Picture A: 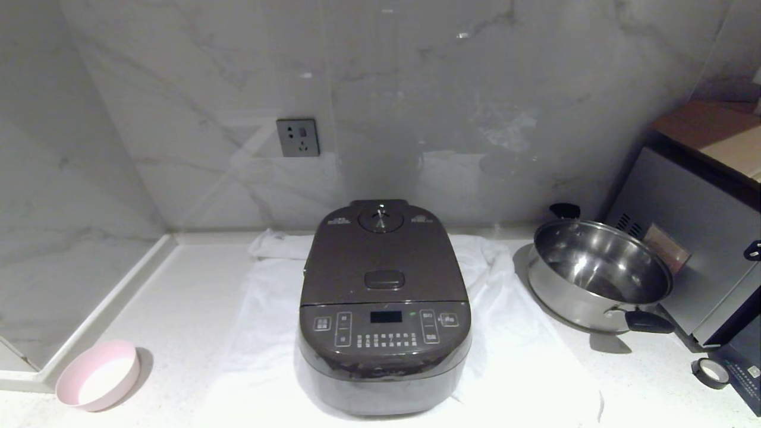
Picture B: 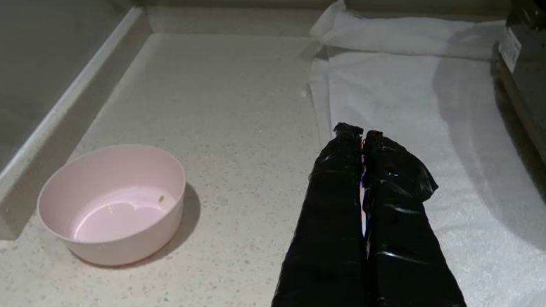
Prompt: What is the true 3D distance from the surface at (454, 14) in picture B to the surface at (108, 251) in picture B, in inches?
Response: 22.0

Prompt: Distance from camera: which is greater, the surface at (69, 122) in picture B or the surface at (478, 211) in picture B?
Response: surface at (69, 122) in picture B

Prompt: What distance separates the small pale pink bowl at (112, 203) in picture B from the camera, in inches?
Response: 17.1

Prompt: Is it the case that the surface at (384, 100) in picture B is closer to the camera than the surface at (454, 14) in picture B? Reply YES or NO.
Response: YES.

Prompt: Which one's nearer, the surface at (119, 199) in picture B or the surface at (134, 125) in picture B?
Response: surface at (119, 199) in picture B

